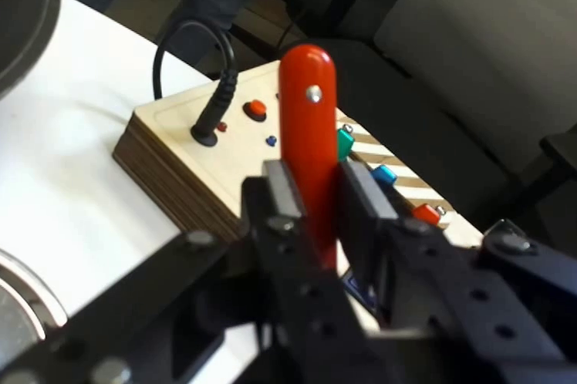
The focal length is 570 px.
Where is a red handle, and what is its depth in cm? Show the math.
Pixel: (308, 82)
Endpoints: (282, 157), (336, 156)
Apparent size = √((336 − 282)² + (157 − 156)²) = 54 px
True size ≈ 1.6 cm
Depth = focal length × true size ÷ apparent size = 570 × 1.6 ÷ 54 = 16.9 cm
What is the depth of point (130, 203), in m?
0.26
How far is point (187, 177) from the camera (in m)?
0.26
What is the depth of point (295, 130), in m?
0.17
